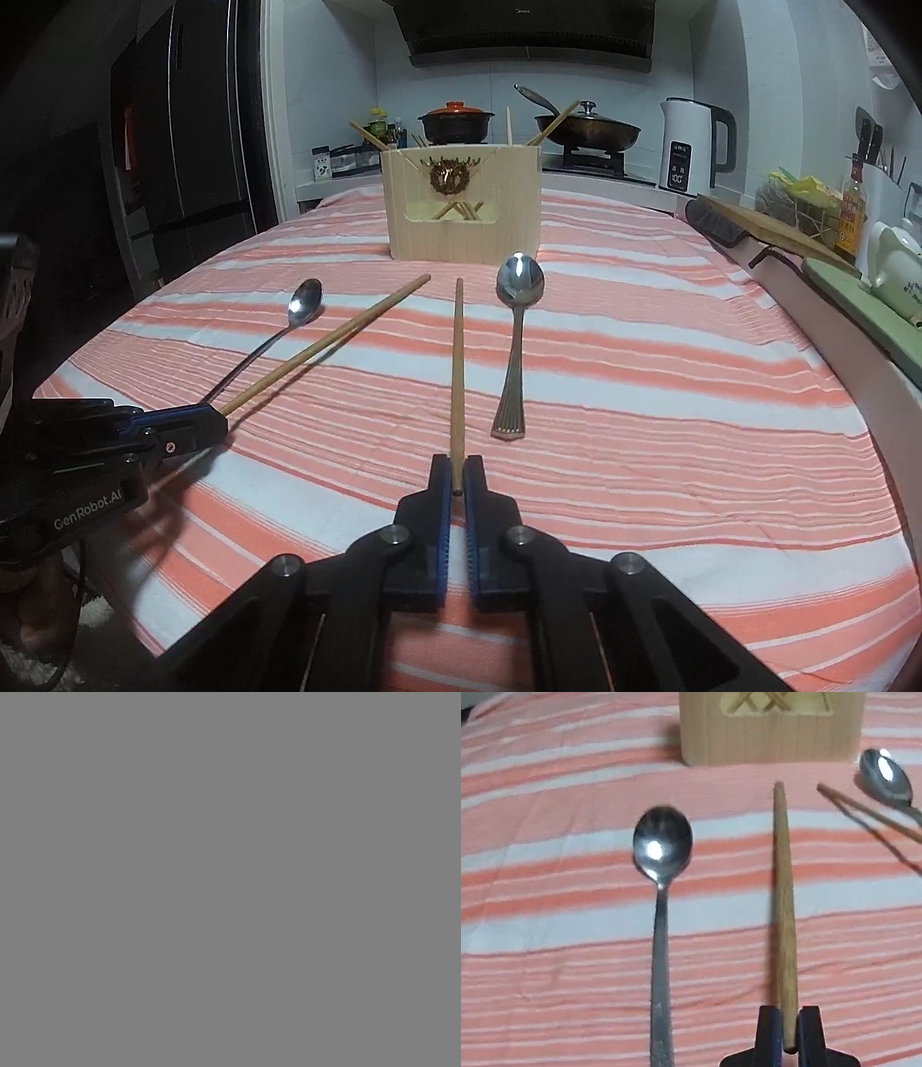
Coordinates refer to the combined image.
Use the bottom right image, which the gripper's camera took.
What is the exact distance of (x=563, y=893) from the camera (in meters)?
0.233

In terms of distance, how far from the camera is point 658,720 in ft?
1.586

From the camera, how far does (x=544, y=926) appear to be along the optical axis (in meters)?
0.213

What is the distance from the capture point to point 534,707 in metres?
0.634

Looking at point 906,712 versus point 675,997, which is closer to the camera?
point 675,997

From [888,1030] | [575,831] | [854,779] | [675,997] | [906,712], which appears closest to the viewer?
[888,1030]

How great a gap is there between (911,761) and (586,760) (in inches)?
12.30

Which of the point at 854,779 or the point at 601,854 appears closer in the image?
the point at 601,854

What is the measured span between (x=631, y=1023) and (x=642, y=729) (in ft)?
1.220

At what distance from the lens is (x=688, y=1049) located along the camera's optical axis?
149 mm

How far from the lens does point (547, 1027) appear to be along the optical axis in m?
0.163

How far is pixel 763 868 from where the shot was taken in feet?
0.764

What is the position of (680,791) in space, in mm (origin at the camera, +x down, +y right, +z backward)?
(-67, -10, -319)

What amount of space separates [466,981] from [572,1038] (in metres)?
0.073

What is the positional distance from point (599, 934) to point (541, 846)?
10.6cm

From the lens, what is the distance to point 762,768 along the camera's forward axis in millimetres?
341

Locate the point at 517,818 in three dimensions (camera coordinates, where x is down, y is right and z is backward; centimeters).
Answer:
(-4.9, -14.1, -31.7)
